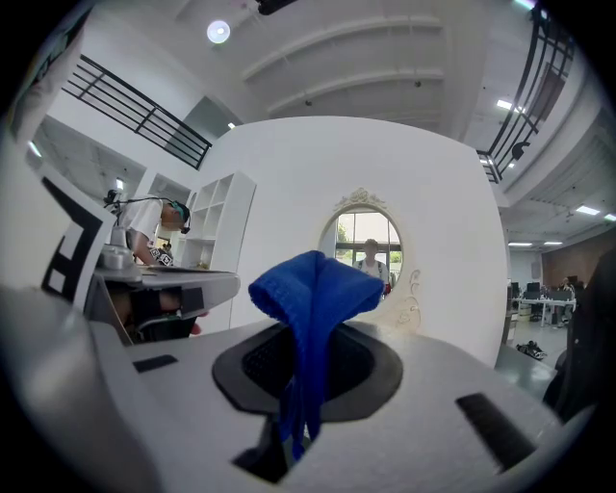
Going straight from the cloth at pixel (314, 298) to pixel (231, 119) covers 218 inches.
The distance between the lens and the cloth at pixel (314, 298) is 4 inches.
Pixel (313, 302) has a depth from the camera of 4 inches.
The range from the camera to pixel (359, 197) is 32 inches.
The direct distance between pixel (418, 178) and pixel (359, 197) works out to 16 inches.
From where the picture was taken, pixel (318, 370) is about 3 inches away.
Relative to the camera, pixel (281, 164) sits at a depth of 49 inches.
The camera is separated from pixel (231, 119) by 130 inches.
